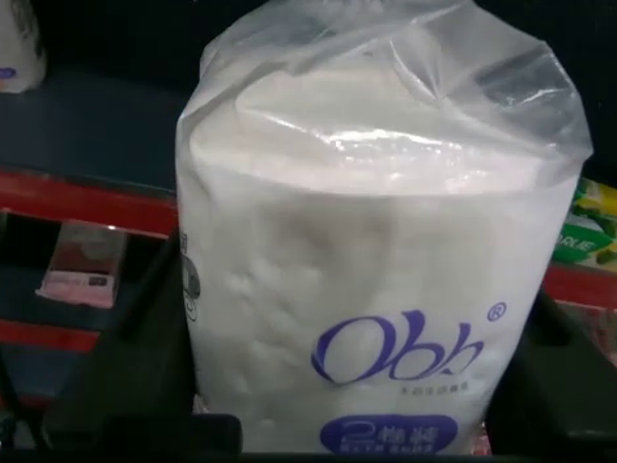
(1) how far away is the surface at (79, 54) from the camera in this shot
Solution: Its depth is about 421 mm.
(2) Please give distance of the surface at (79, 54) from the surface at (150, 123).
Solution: approx 110 mm
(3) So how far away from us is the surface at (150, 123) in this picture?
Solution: It's about 407 mm away.
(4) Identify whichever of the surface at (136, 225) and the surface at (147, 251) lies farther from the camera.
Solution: Looks like the surface at (147, 251).
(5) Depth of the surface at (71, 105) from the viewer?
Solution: 398 mm, roughly.
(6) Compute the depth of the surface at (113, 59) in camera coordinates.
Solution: It's roughly 426 mm from the lens.
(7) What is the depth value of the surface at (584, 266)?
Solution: Its depth is about 433 mm.
